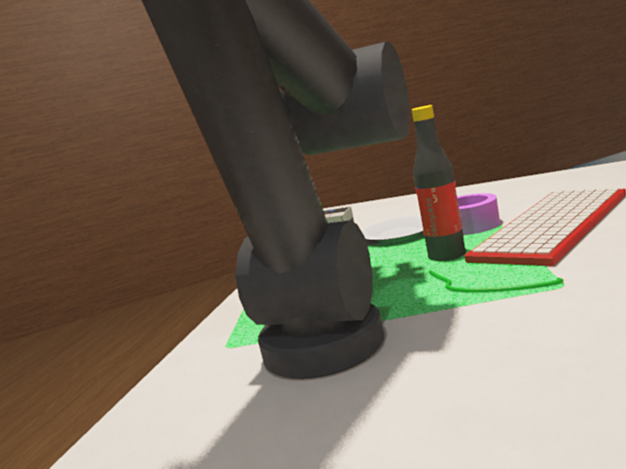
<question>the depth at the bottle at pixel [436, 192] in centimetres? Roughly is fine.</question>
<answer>Estimated at 84 cm.</answer>
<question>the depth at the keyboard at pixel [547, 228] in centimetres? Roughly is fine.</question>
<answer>Estimated at 86 cm.</answer>
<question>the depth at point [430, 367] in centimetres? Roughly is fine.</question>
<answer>Estimated at 57 cm.</answer>
